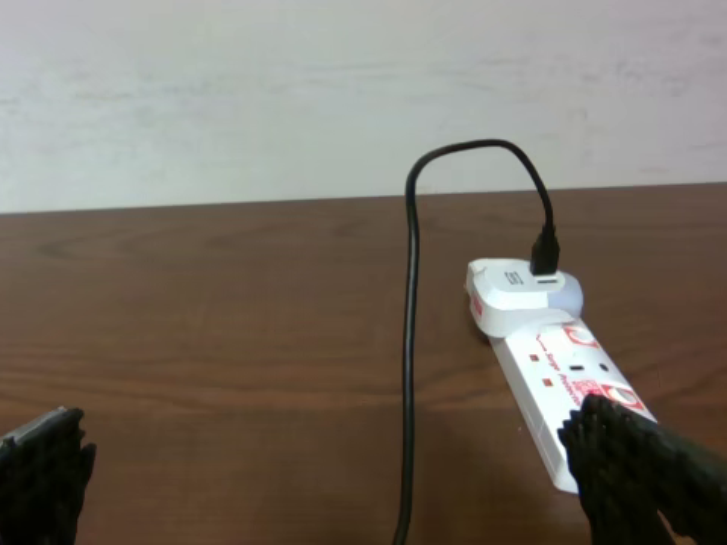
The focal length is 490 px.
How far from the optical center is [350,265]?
1.552 ft

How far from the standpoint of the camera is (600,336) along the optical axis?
0.38 meters

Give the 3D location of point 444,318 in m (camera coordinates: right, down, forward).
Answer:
(0.063, 0.037, 0.400)

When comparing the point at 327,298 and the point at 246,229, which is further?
the point at 246,229

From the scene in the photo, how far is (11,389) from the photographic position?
334 mm

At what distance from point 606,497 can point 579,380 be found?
23.5 cm

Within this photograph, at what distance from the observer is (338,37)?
1.736 ft

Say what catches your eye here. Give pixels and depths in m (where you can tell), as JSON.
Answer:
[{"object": "cable", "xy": [409, 380]}, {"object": "socket", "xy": [561, 380], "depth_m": 0.308}]

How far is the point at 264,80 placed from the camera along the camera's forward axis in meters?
0.55

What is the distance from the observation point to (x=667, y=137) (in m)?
0.62

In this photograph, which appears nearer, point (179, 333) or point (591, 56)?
point (179, 333)

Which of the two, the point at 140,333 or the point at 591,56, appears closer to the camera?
the point at 140,333

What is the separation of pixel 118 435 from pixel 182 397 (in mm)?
46

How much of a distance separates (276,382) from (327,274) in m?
0.14

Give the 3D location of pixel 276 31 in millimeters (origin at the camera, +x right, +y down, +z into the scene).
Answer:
(-95, -261, 521)

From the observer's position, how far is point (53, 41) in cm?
50.3

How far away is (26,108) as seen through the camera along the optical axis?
53.5cm

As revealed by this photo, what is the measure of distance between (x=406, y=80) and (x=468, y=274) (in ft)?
0.93
